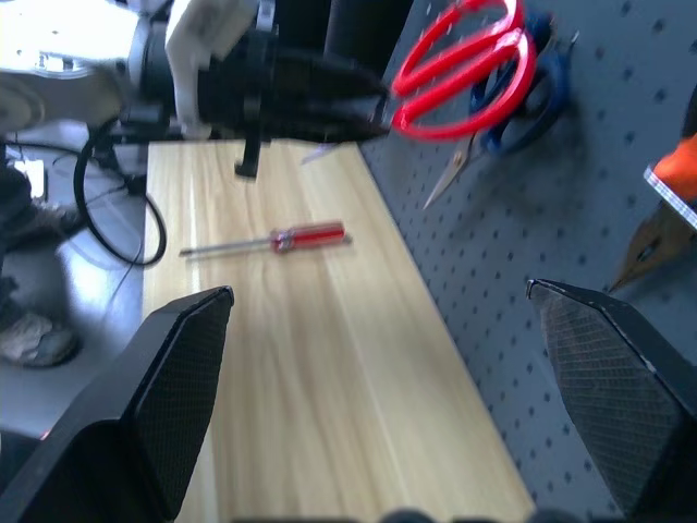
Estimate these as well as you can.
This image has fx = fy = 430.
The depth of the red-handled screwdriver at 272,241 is 46.9 centimetres.
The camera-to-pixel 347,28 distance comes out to 38.1 centimetres.
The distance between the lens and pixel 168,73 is 22.6 centimetres.
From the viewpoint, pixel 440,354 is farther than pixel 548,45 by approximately 14.6 centimetres.
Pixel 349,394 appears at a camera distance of 37.0 centimetres.
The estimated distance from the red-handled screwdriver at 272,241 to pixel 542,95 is 29.8 centimetres.
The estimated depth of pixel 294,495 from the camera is 31.2 centimetres.
